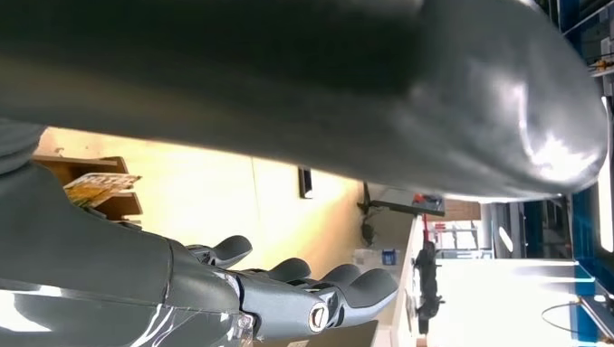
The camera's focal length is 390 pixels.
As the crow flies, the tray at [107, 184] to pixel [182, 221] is 22.6 centimetres.
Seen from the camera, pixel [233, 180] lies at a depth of 64.1 centimetres.
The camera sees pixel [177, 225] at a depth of 50.5 centimetres.
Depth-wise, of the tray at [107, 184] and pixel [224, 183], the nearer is the tray at [107, 184].
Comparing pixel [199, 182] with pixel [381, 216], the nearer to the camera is pixel [199, 182].
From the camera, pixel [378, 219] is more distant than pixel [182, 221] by 106.8 centimetres.
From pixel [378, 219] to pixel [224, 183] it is 106.8 centimetres.
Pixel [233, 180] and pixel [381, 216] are 104.8 centimetres apart.
